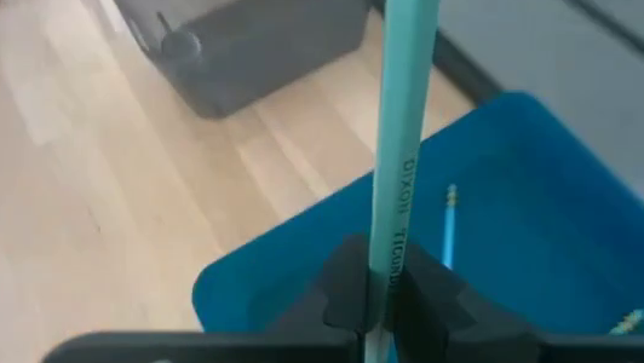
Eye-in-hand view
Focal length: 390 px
Give the depth of the point at 272,9 relative to the camera. Tell me briefly.
Answer: Approximately 15.8 inches.
Can you tell if the point at 185,241 is closer to the camera than the pale teal pencil at 400,119?
Answer: No.
How much farther than the point at 513,280 is the point at 218,90 from the camera? Tell me briefly.
Answer: 2.1 inches farther.
Is it the point at 489,87 or the point at 344,214 that's farther from the camera? Tell me briefly.
Answer: The point at 489,87 is the more distant one.
